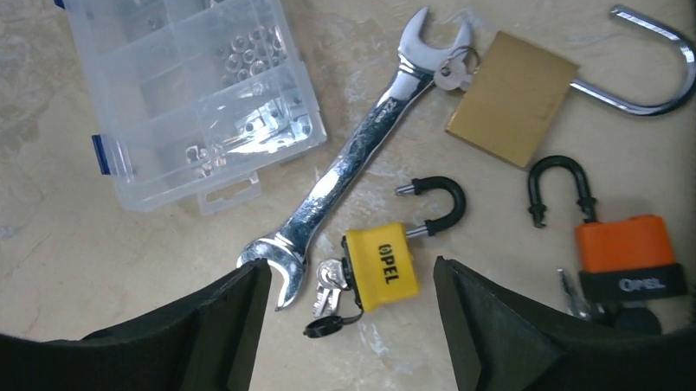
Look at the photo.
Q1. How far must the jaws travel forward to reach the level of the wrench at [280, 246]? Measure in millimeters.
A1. That'd be 75 mm.

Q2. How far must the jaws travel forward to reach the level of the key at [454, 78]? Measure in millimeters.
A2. That'd be 130 mm.

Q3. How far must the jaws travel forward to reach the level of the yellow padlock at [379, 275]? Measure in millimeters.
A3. That'd be 42 mm.

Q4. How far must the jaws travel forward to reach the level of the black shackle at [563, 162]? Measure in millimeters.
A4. That'd be 88 mm.

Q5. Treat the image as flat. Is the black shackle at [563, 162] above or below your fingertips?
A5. In the image, the black shackle at [563, 162] is above the fingertips.

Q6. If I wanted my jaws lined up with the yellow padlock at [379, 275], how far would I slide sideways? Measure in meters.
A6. 0.016 m to the right or so.

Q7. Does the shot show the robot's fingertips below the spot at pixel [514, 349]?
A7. No.

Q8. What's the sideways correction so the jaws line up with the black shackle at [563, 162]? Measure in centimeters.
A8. About 12.5 cm to the right, I think.

